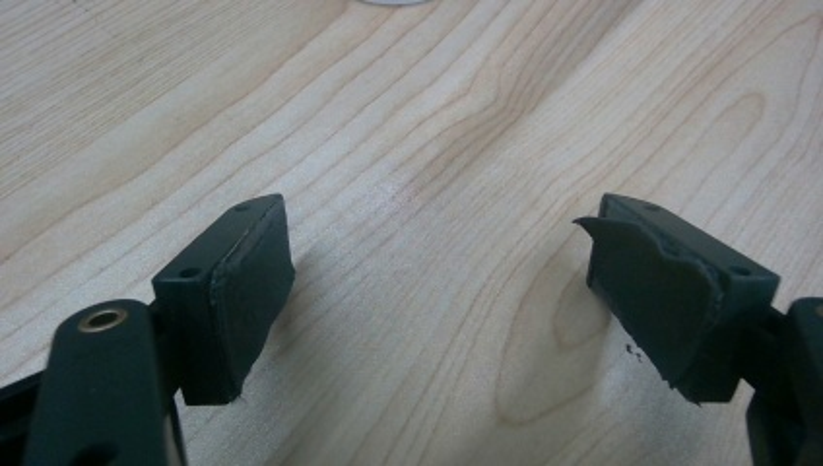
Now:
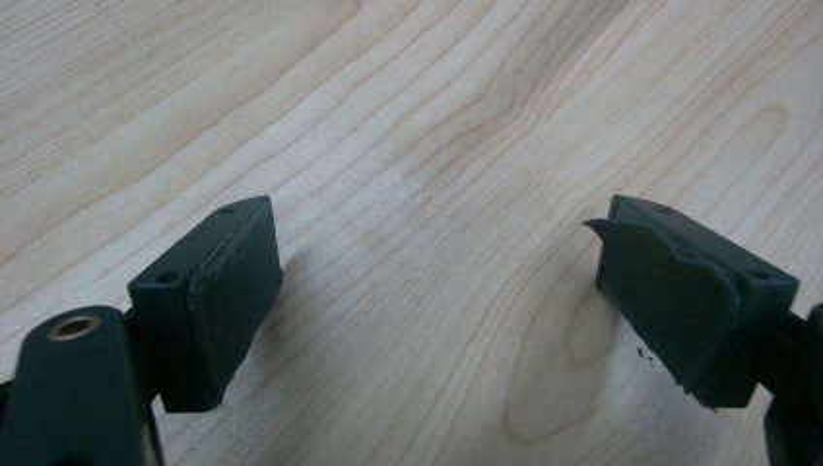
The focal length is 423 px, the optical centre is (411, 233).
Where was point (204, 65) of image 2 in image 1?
[194, 66]
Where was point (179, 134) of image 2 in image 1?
[171, 135]
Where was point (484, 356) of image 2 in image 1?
[474, 342]
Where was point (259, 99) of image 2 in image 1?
[248, 99]
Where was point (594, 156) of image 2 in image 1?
[578, 146]
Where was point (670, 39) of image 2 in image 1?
[650, 31]
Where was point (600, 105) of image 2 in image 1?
[583, 97]
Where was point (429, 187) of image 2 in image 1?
[417, 180]
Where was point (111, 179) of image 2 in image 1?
[104, 180]
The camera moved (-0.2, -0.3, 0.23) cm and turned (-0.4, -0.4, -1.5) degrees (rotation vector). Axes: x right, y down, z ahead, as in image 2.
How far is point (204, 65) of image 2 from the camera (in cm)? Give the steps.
Match in image 1: (194, 66)
Lens distortion: small
With the camera's turn undone = (194, 66) rotated by (0.4, 0.4, 1.5) degrees = (202, 58)
Disparity in y = 58 - 65 = -7 px, too small to triangulate
Depth: about 13.2 cm
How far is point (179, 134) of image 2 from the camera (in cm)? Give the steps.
Match in image 1: (171, 135)
Lens distortion: small
With the camera's turn undone = (171, 135) rotated by (0.4, 0.4, 1.5) degrees = (177, 126)
Disparity in y = 126 - 134 = -8 px, too small to triangulate
Depth: about 12.2 cm
